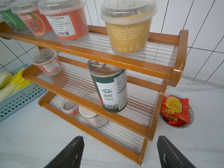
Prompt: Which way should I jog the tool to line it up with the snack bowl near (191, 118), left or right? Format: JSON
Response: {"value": "right"}

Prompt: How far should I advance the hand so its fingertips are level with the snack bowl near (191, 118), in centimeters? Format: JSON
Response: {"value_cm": 18.9}

